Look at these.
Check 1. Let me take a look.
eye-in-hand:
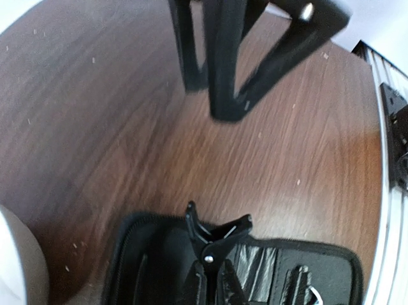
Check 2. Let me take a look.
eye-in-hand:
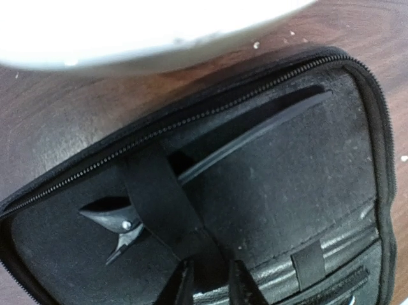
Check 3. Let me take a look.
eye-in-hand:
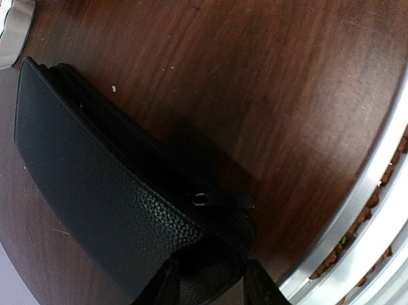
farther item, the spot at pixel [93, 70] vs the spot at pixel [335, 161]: The spot at pixel [93, 70].
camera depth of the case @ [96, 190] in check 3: 10.4 centimeters.
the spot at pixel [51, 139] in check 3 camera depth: 11.5 centimeters.
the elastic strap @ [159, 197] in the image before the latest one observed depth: 8.4 centimeters.
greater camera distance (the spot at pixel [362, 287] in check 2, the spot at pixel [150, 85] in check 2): The spot at pixel [362, 287] in check 2.
